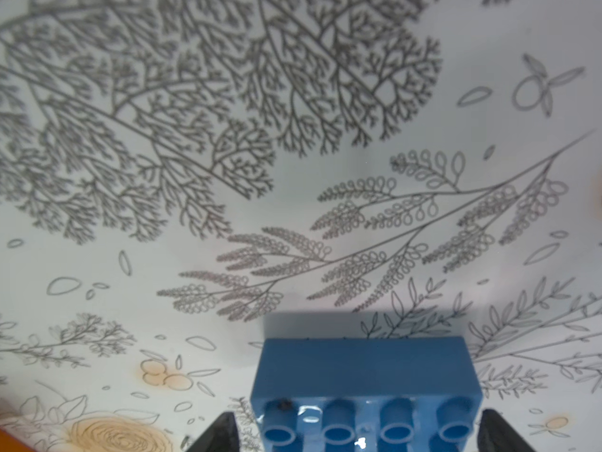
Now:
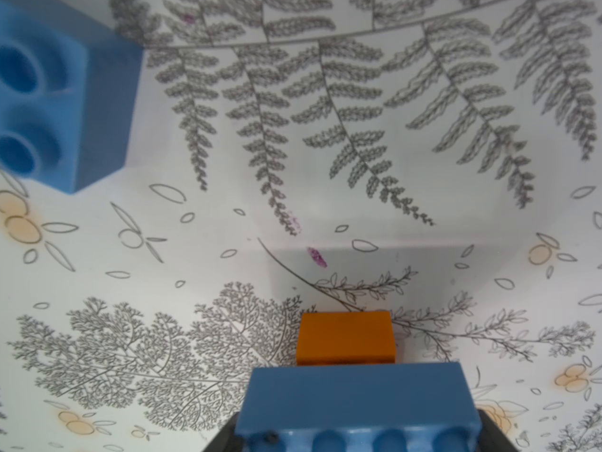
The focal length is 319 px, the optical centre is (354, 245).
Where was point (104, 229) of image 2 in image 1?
out of view
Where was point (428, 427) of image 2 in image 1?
moved
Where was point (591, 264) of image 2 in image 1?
out of view
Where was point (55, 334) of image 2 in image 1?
out of view
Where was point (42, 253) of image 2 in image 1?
out of view
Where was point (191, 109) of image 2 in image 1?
out of view
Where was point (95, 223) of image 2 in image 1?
out of view
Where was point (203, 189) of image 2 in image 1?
out of view
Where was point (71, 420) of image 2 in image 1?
out of view
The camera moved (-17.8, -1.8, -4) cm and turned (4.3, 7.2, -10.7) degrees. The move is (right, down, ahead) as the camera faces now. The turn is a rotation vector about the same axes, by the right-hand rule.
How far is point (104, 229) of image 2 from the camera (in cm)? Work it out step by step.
Match in image 1: out of view, so can't triangulate
Depth ≈ 9.7 cm
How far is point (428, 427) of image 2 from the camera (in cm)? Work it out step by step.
Match in image 1: it moved, so can't triangulate
Depth ≈ 7.8 cm
